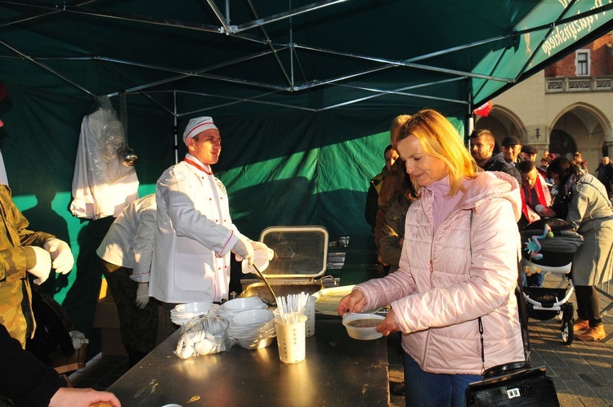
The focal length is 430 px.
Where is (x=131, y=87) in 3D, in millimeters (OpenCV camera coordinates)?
(-1870, -1234, 4578)

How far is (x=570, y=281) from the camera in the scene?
446cm

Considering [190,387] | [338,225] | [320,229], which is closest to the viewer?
[190,387]

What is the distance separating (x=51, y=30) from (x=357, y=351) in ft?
10.6

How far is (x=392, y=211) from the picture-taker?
10.0 ft

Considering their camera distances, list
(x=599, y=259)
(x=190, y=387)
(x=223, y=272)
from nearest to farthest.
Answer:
(x=190, y=387) → (x=223, y=272) → (x=599, y=259)

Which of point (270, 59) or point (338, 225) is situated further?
point (338, 225)

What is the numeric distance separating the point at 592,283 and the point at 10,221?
16.3 feet

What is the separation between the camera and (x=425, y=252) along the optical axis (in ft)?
5.55

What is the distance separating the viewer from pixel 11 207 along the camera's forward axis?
2463 millimetres

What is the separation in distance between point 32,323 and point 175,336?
38.4 inches

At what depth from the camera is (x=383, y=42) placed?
439 centimetres

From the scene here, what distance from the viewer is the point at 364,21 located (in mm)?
3906

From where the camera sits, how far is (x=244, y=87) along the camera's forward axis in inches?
220

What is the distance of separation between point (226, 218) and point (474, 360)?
6.45ft

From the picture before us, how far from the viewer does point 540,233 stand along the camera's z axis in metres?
4.25

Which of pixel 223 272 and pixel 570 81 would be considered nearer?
pixel 223 272

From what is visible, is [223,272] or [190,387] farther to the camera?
[223,272]

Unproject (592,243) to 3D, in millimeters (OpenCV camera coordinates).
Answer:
(2892, 410, 4344)

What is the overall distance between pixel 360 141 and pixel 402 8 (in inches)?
103

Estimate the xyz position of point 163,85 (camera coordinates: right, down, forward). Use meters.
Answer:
(-1.77, -1.47, 5.33)

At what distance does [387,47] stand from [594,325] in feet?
11.8

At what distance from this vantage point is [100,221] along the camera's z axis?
4.50 metres
